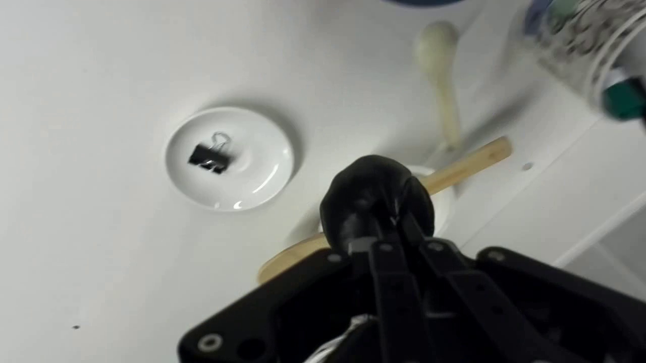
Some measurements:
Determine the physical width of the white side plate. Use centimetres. It's about 12.6 centimeters across.
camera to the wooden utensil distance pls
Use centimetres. Maybe 39.5 centimeters.
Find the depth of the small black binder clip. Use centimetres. Maybe 36.4 centimeters.
